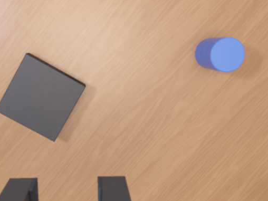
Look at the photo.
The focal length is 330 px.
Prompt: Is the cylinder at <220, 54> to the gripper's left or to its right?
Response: right

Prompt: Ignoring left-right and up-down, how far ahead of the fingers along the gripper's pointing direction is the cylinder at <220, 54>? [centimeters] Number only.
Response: 22.2

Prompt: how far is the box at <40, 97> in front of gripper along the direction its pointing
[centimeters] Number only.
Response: 24.7

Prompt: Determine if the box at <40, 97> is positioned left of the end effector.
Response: yes

